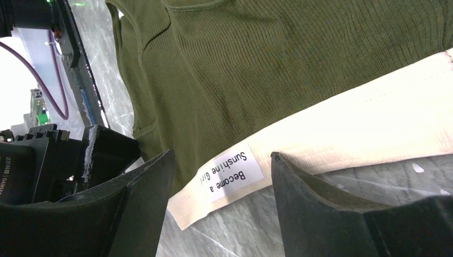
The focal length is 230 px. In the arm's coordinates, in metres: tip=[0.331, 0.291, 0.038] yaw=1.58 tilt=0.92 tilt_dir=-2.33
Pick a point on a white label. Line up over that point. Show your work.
White label: pixel (232, 171)
Where the gripper would land: (248, 145)
Error right in the picture ~ -0.015 m
Error up in the picture ~ -0.025 m
Picture right, in the arm's axes = (cos(yaw), sin(yaw)) = (cos(1.58), sin(1.58)) = (-0.009, 1.000)
Picture up, in the arm's axes = (-sin(yaw), cos(yaw)) = (-1.000, -0.009)
Move = error right * picture right + error up * picture up = -0.015 * (-0.009, 1.000) + (-0.025) * (-1.000, -0.009) = (0.025, -0.015) m
New position = tip + move = (0.331, 0.291) + (0.025, -0.015) = (0.356, 0.276) m
Length of the move = sqrt(0.025**2 + (-0.015)**2) = 0.029 m
Lined up already (within 0.02 m)? 0.029 >= 0.02, so no
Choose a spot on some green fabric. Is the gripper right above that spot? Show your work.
Green fabric: pixel (230, 62)
Where the gripper would land: (248, 145)
Error right in the picture ~ -0.010 m
Error up in the picture ~ 0.058 m
Picture right, in the arm's axes = (cos(yaw), sin(yaw)) = (cos(1.58), sin(1.58)) = (-0.009, 1.000)
Picture up, in the arm's axes = (-sin(yaw), cos(yaw)) = (-1.000, -0.009)
Move = error right * picture right + error up * picture up = -0.010 * (-0.009, 1.000) + 0.058 * (-1.000, -0.009) = (-0.058, -0.011) m
New position = tip + move = (0.331, 0.291) + (-0.058, -0.011) = (0.273, 0.280) m
Length of the move = sqrt((-0.058)**2 + (-0.011)**2) = 0.059 m
Lined up (within 0.02 m)? 0.059 >= 0.02, so no
